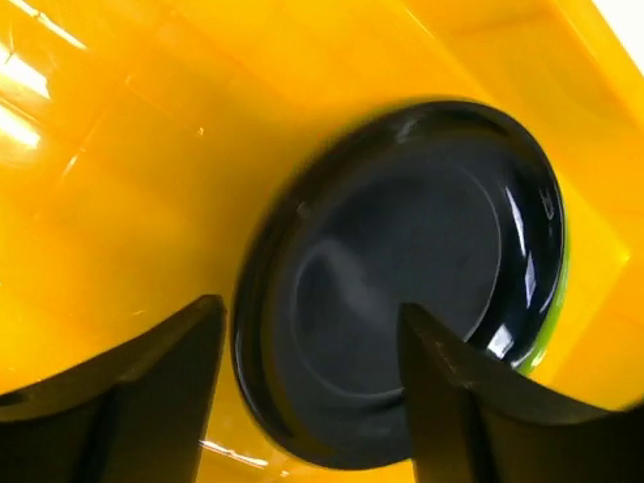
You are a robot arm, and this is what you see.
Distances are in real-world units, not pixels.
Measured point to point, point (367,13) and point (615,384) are 20.9 centimeters apart.
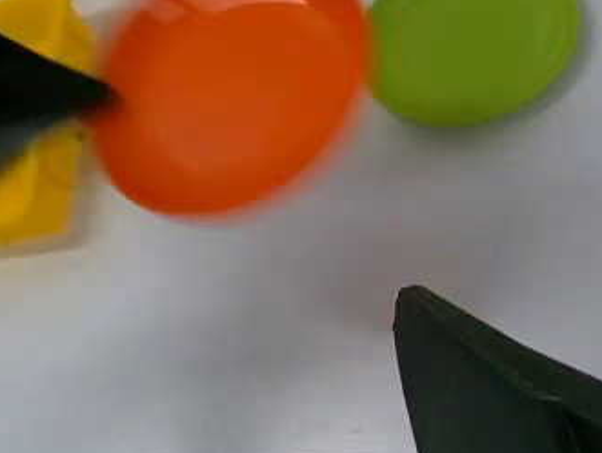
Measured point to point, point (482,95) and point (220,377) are 26.3 centimeters apart.
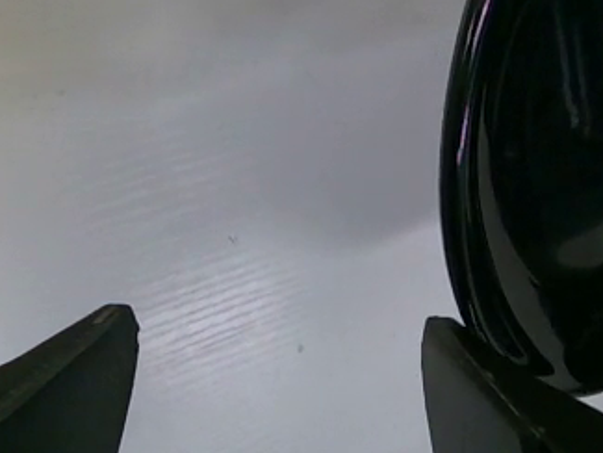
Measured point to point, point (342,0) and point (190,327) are 14.7 centimeters apart.
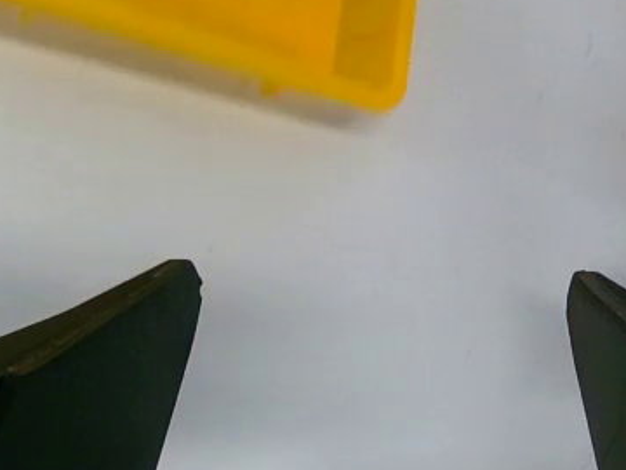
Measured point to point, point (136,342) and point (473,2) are 43.3 centimeters apart.
